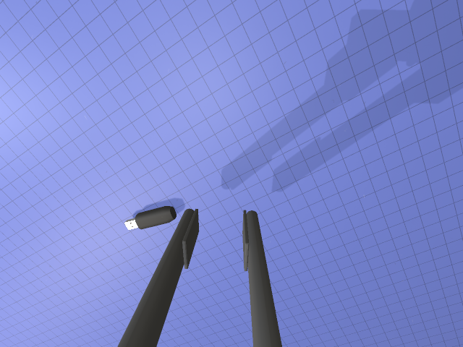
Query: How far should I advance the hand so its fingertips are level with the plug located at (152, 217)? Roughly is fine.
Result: Still 2 centimetres.
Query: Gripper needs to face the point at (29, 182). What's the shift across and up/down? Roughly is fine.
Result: 18 centimetres left and 2 centimetres up should do it.
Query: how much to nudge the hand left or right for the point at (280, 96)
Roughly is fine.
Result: Just about 4 centimetres right.
